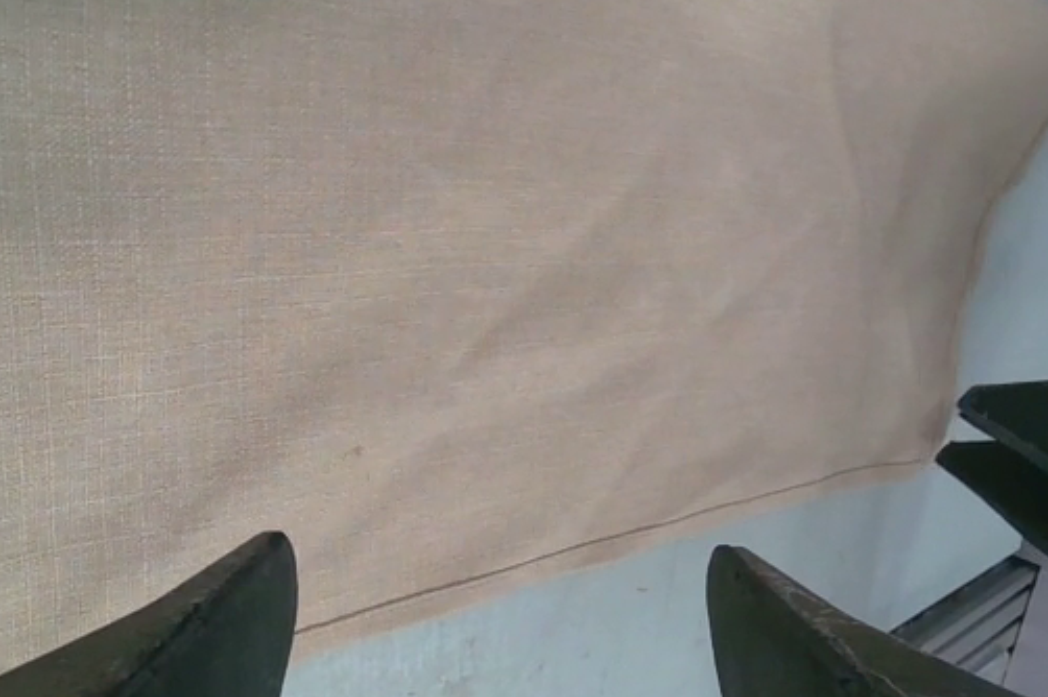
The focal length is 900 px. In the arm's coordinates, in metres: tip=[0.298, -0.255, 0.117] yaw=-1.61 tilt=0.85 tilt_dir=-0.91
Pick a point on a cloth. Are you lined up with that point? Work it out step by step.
Cloth: at (433, 259)
Going straight down, the gripper lands at: (222, 409)
Gap right in the picture: about 0.064 m
Gap up in the picture: about 0.030 m
Picture right, in the arm's axes = (cos(yaw), sin(yaw)) = (cos(-1.61), sin(-1.61)) = (-0.039, -0.999)
Picture up, in the arm's axes = (-sin(yaw), cos(yaw)) = (0.999, -0.039)
Move = gap right * picture right + gap up * picture up = 0.064 * (-0.039, -0.999) + 0.030 * (0.999, -0.039) = (0.027, -0.065) m
New position = tip + move = (0.298, -0.255) + (0.027, -0.065) = (0.325, -0.320) m
Length of the move = sqrt(0.027^2 + (-0.065)^2) = 0.070 m
Lined up (within 0.02 m)? 0.070 >= 0.02, so no
